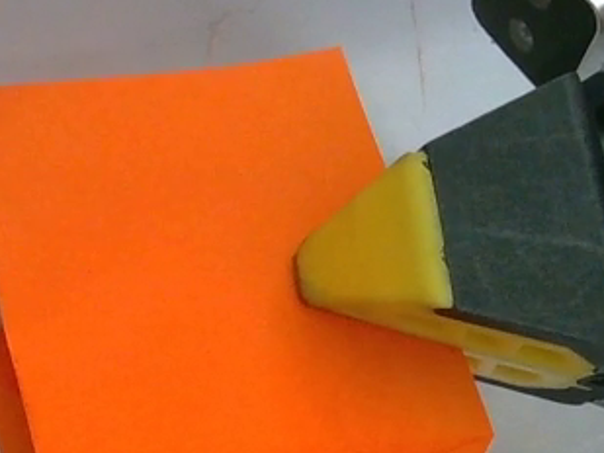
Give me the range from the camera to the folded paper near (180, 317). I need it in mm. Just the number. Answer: 167
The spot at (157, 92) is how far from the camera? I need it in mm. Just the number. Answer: 184
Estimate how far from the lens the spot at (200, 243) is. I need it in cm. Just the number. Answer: 17.4
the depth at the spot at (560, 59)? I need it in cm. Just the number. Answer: 21.2
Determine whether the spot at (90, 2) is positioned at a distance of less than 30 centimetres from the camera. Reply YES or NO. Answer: YES
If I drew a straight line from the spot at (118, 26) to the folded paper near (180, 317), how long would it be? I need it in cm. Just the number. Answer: 9.8
